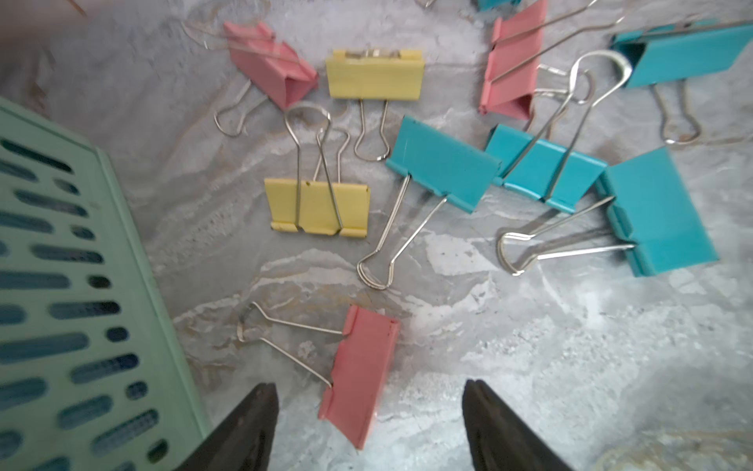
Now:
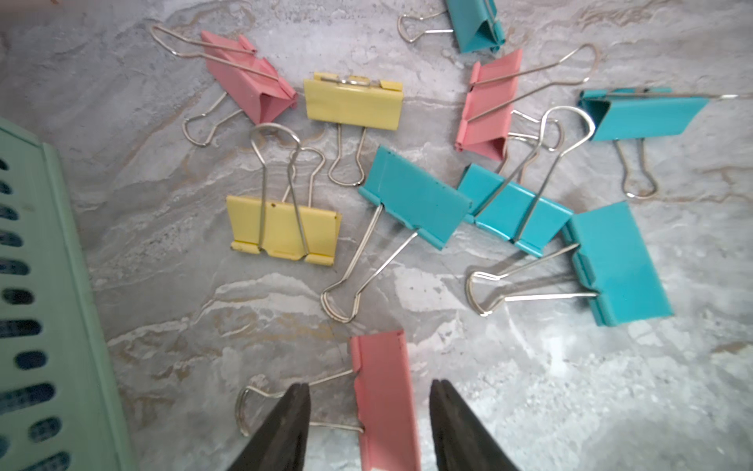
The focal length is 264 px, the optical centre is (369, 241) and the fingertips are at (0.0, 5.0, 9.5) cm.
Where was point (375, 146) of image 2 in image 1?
[398, 118]
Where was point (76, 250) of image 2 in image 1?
[136, 240]
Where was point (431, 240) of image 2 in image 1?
[461, 204]
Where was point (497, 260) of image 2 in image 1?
[528, 220]
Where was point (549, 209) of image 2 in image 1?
[581, 163]
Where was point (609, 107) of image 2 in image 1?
[645, 49]
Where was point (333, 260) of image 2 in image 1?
[366, 233]
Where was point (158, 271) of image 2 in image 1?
[208, 255]
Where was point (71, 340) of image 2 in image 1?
[143, 318]
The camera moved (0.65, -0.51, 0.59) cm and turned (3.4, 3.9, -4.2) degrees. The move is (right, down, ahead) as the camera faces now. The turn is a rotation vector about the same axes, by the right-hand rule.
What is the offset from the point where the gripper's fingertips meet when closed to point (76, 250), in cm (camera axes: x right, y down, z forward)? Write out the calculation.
In image 1: (136, 240)
Lens distortion: small
Corrected for the turn = (136, 240) rotated by (-3.4, -3.9, 4.2) degrees = (102, 237)
Disparity in x = 102 - 76 = 26 px
Pixels from centre = 102 - 369 = -267 px
Depth = (focal length * move right - pixels from centre * move ahead) / disparity = (264 * 0.65 - (-267) * 0.59) / 26 = (171.6 - (-157.53)) / 26 = 329.13 / 26 = 12.7 cm
Right of the camera = (x - centre x) * depth / focal length = (76 - 369) * 12.7 / 264 = -14.1 cm
Down from the camera = (y - centre y) * depth / focal length = (250 - 241) * 12.7 / 264 = 0.4 cm
Offset = (right, down, depth) - fingertips = (-14.1, 0.4, 12.7) - (0.0, 5.0, 9.5) = (-14.1, -4.6, 3.2) cm
If I closed now, would that point be between the fingertips? no
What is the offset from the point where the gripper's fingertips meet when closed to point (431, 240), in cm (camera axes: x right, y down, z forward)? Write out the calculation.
In image 1: (461, 204)
Lens distortion: small, but non-square pixels can throw off triangulation
Depth by eye ≈ 11.8 cm
Right of the camera = (x - centre x) * depth / focal length = (431 - 369) * 11.8 / 264 = 2.8 cm
Down from the camera = (y - centre y) * depth / focal length = (240 - 241) * 11.8 / 264 = 0.0 cm
Offset = (right, down, depth) - fingertips = (2.8, 0.0, 11.8) - (0.0, 5.0, 9.5) = (2.8, -5.0, 2.3) cm
If I closed now, would that point be between the fingertips? no
